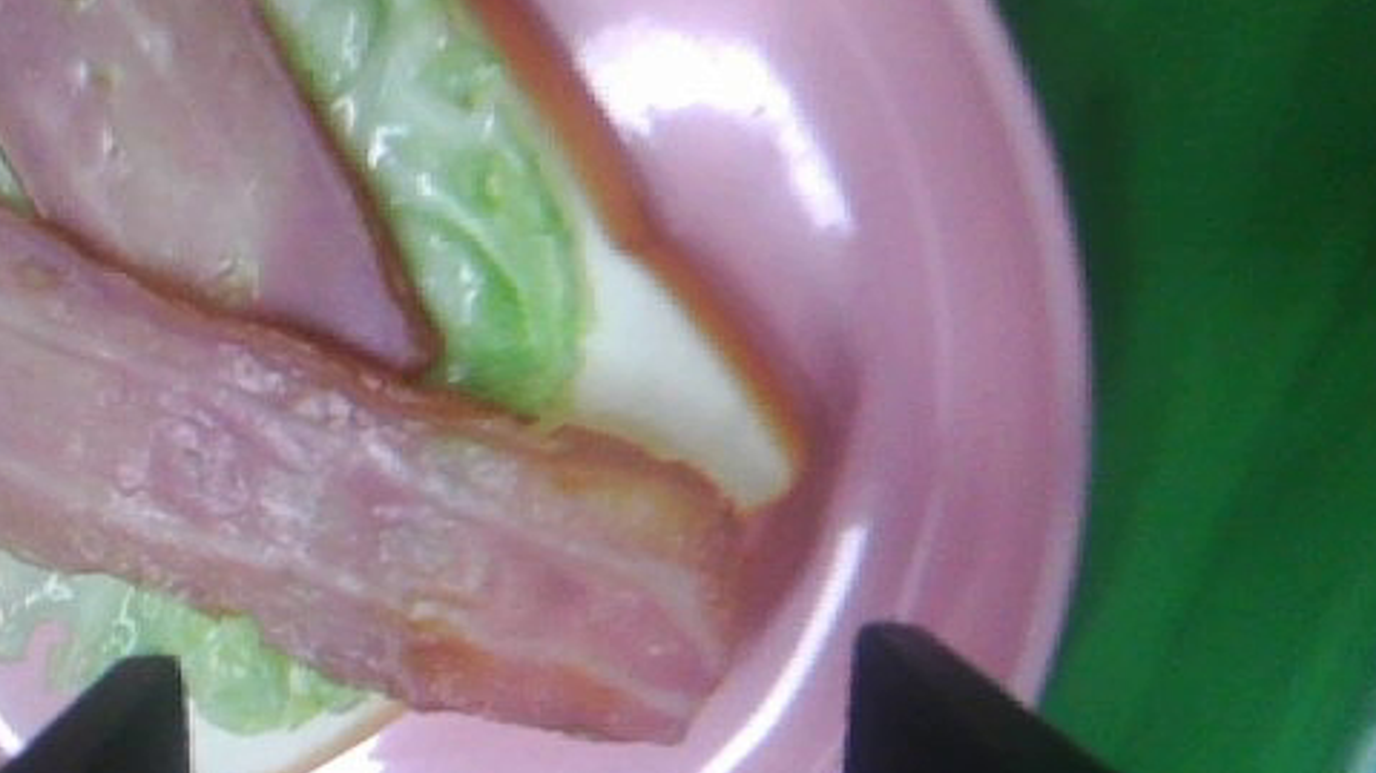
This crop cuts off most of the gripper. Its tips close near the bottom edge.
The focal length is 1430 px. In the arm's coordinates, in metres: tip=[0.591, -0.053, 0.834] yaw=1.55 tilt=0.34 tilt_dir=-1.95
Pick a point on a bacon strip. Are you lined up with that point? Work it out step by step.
Bacon strip: at (446, 553)
Going straight down, the gripper lands at: (645, 499)
Gap right in the image ≈ -0.027 m
Gap up in the image ≈ -0.011 m
Image right, in the arm's axes = (cos(yaw), sin(yaw)) = (cos(1.55), sin(1.55)) = (0.021, 1.000)
Image up, in the arm's axes = (-sin(yaw), cos(yaw)) = (-1.000, 0.021)
Move = gap right * image right + gap up * image up = -0.027 * (0.021, 1.000) + (-0.011) * (-1.000, 0.021) = (0.010, -0.027) m
Goal = tip + move = (0.591, -0.053) + (0.010, -0.027) = (0.601, -0.080) m
Distance to move = sqrt(0.010^2 + (-0.027)^2) = 0.029 m
Lined up (within 0.02 m)? 0.029 >= 0.02, so no
